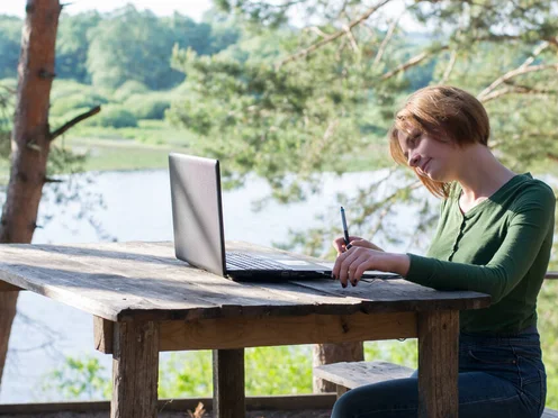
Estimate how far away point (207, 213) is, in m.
3.898
